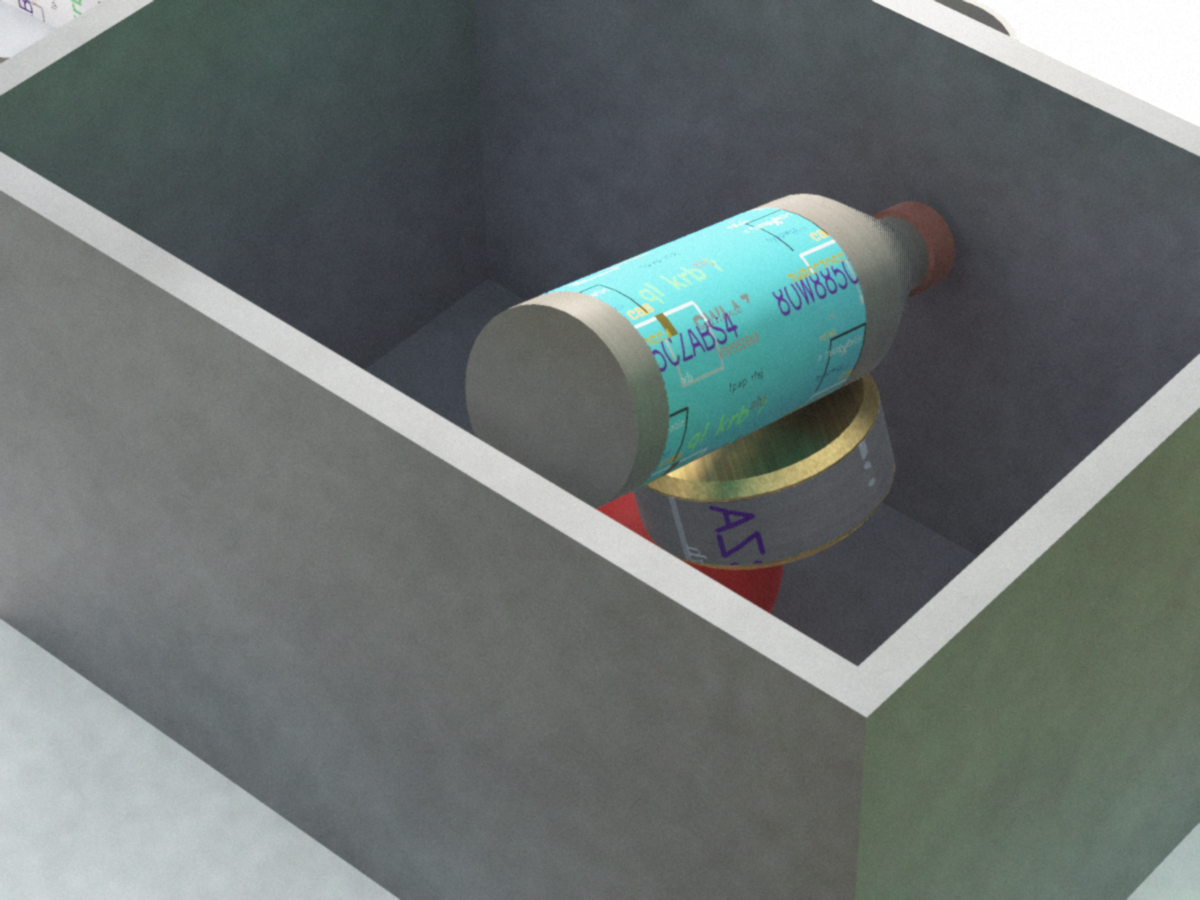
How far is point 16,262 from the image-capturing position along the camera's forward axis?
3.348 ft

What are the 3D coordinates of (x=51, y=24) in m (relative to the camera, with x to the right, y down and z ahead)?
(-0.238, -0.185, 1.432)

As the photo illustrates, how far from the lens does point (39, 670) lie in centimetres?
115.7

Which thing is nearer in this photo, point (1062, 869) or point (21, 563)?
point (1062, 869)

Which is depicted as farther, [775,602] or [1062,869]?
[775,602]

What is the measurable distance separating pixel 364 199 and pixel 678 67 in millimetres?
136

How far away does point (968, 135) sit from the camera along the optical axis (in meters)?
1.071

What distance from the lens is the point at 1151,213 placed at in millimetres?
1034

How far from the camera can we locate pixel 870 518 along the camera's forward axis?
1.202 m

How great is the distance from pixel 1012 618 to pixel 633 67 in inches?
13.72

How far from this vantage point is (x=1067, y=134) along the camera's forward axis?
1.040m

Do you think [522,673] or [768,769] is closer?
[768,769]

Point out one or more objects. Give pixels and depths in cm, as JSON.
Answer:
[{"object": "bottle", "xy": [699, 340], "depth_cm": 95.7}]

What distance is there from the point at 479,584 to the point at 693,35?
278mm

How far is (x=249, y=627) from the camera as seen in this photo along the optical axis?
3.438 ft

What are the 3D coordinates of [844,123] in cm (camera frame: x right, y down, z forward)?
(8.2, -11.0, 110.9)

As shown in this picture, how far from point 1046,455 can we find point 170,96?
12.66 inches

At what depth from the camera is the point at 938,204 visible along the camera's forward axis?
1.099 m
